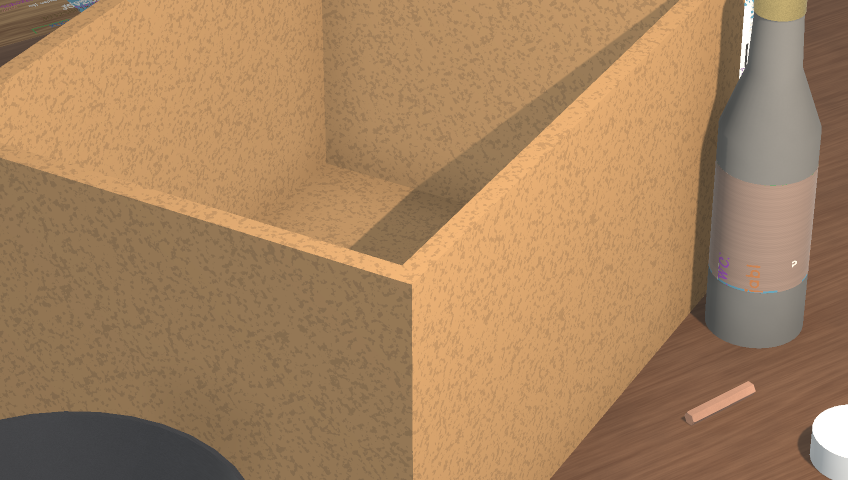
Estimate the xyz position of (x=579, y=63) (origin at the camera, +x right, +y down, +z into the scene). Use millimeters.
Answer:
(96, -109, 1540)

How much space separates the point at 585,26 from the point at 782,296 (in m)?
0.205

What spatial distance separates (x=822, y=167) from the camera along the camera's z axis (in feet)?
5.528

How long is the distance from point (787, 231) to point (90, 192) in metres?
0.439

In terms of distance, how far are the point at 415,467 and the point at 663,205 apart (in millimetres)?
292

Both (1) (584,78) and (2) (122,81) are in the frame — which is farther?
(1) (584,78)

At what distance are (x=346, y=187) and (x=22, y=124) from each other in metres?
0.346

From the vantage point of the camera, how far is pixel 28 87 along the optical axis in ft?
4.437

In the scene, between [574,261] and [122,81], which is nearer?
[574,261]

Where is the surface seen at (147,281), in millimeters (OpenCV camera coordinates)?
(-139, 21, 1253)

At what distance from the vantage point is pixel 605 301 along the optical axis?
1.399 m

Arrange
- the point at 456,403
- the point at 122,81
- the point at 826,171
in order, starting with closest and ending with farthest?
1. the point at 456,403
2. the point at 122,81
3. the point at 826,171

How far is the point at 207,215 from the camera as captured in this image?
3.990 feet

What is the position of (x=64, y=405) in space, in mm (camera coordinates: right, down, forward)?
(-193, 89, 1331)

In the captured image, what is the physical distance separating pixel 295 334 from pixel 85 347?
0.141 metres

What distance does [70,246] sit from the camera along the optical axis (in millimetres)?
1269

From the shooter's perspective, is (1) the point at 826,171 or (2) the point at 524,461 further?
(1) the point at 826,171

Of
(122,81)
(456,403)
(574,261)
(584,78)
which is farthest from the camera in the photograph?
(584,78)

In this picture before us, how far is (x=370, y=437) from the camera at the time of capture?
4.023ft

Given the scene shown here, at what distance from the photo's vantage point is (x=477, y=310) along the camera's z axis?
4.072 ft

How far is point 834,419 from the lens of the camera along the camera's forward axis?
1.412m

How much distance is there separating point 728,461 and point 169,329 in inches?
13.60

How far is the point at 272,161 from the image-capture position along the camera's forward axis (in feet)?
5.307
